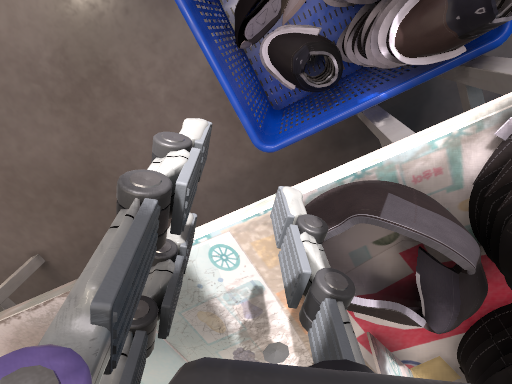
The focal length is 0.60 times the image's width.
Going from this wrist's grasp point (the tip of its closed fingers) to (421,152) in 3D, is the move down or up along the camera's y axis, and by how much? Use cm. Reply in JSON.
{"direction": "up", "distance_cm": 4.2}

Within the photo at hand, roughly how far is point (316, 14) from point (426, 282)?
0.82m

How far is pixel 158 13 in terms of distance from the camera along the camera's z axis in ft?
2.85

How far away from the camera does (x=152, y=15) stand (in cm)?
87.2

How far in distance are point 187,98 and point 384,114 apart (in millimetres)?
577

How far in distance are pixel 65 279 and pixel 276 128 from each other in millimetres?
1174

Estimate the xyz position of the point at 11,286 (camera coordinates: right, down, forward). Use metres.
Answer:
(-0.910, 0.352, 1.160)

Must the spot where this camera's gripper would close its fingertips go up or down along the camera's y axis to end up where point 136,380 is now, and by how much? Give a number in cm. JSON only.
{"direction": "down", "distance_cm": 4.8}

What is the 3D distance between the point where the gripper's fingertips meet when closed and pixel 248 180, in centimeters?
92.9

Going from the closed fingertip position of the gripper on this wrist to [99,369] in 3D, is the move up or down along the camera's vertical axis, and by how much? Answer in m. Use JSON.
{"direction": "down", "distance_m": 0.018}

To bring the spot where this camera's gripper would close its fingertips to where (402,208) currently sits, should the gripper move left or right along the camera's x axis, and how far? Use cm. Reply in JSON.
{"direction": "right", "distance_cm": 10.9}

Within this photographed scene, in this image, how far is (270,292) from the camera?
0.32m

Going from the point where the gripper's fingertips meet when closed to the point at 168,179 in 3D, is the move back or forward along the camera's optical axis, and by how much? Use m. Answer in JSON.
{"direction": "back", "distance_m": 0.062}

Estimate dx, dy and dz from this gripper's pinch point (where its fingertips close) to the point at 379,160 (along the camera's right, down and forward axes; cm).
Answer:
(10.7, -3.6, 9.5)

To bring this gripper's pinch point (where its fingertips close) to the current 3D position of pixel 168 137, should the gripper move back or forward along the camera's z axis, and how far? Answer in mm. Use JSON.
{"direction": "back", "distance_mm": 36}

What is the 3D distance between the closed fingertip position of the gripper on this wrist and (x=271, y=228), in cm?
13.4

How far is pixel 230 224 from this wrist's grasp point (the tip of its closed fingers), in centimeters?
13.4

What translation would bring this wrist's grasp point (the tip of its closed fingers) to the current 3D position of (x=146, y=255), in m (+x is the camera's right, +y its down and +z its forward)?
(-0.017, 0.004, -0.079)

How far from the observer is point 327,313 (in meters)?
0.10

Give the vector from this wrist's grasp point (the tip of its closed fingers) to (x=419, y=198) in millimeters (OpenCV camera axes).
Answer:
(133, -6, 83)
